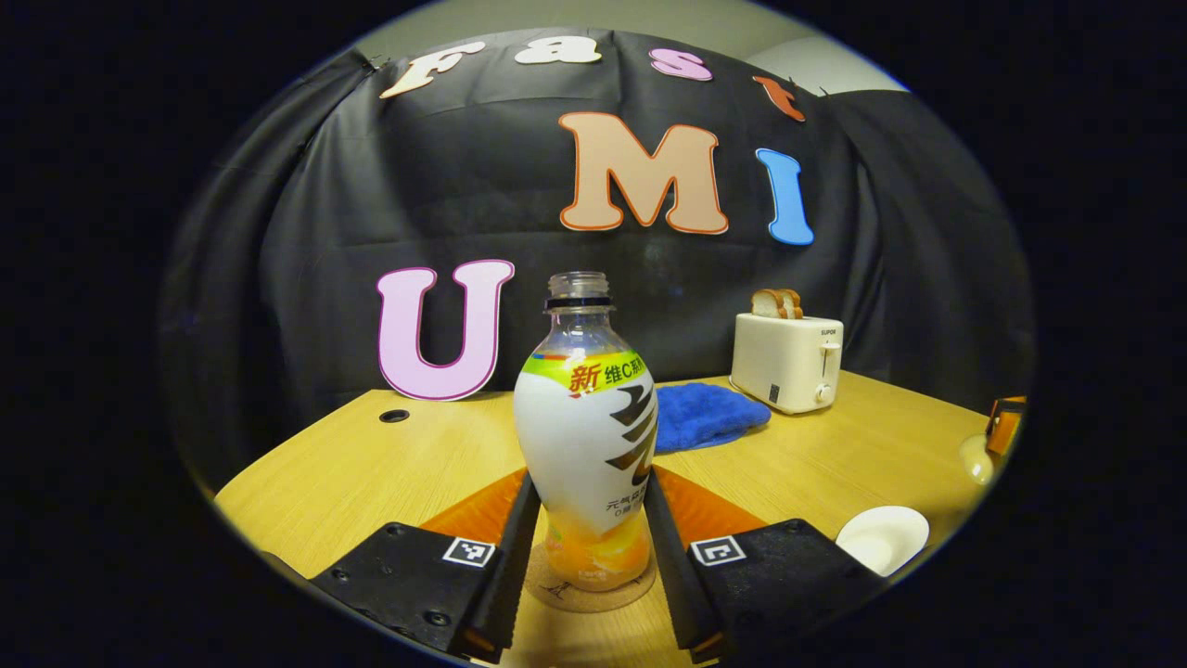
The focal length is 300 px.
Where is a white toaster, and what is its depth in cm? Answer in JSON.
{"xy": [784, 372], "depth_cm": 37.5}
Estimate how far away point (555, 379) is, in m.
0.098
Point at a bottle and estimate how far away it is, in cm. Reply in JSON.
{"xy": [587, 404], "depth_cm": 9.4}
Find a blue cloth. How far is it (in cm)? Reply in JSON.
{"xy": [707, 414], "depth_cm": 34.7}
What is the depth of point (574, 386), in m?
0.095
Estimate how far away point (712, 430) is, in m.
0.319
